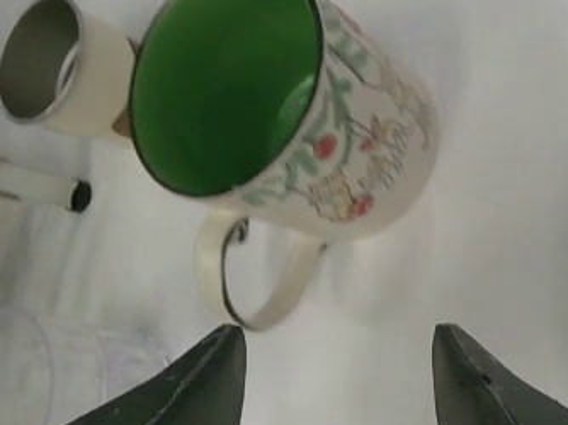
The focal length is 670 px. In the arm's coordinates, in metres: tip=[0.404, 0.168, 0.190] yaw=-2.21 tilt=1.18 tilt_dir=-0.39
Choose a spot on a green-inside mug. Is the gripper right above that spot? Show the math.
Green-inside mug: at (272, 116)
Spot straight below the gripper: (535, 376)
Offset right in the image ≈ -0.123 m
Offset up in the image ≈ 0.138 m
Image right, in the arm's axes = (cos(yaw), sin(yaw)) = (cos(-2.21), sin(-2.21)) = (-0.597, -0.803)
Image up, in the arm's axes = (-sin(yaw), cos(yaw)) = (0.803, -0.597)
Move = offset right * image right + offset up * image up = -0.123 * (-0.597, -0.803) + 0.138 * (0.803, -0.597) = (0.184, 0.016) m
New position = tip + move = (0.404, 0.168) + (0.184, 0.016) = (0.588, 0.184) m
Length of the move = sqrt(0.184^2 + 0.016^2) = 0.185 m
Lined up (within 0.02 m)? 0.185 >= 0.02, so no
